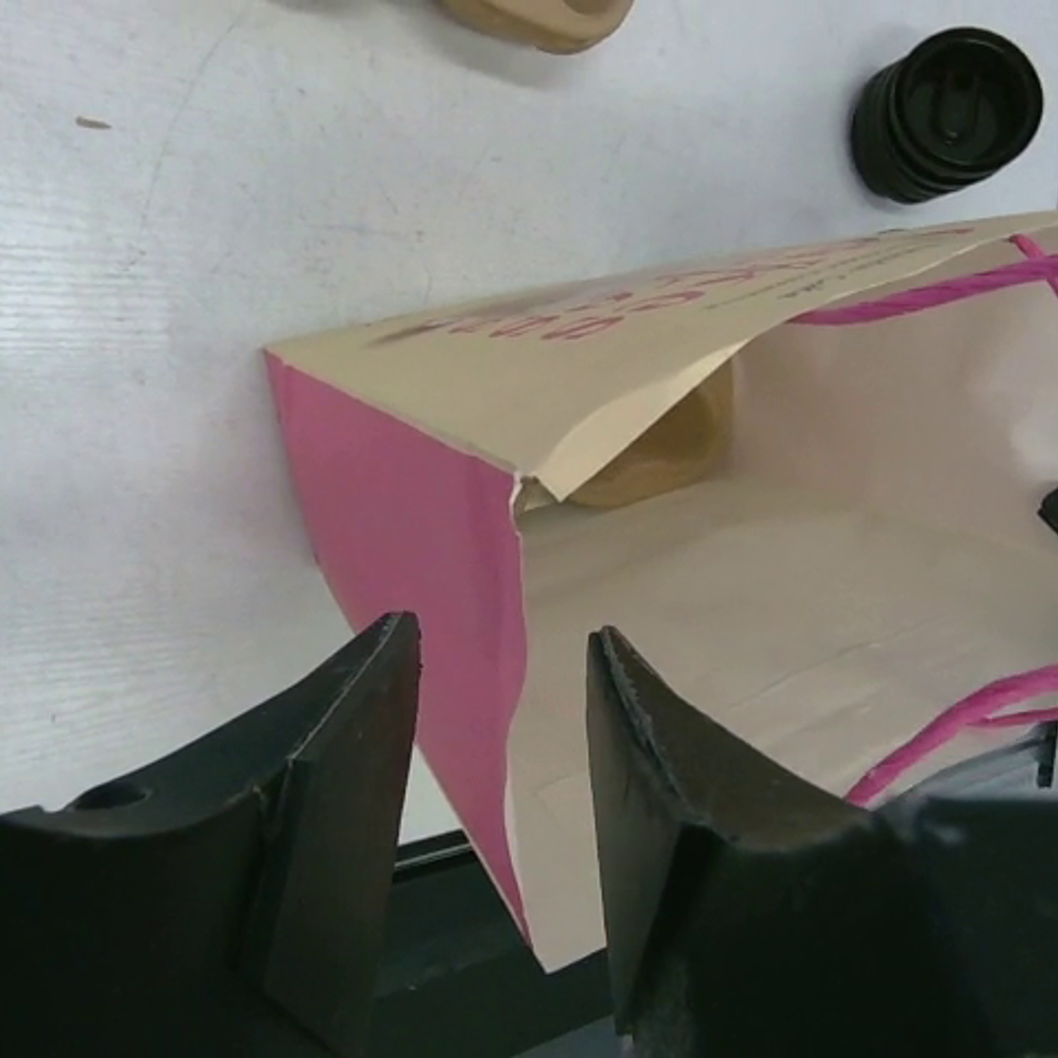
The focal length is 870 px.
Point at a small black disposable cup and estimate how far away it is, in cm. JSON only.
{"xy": [953, 111], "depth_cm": 52.9}
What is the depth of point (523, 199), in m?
0.45
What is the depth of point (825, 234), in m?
0.56
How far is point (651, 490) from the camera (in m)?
0.46
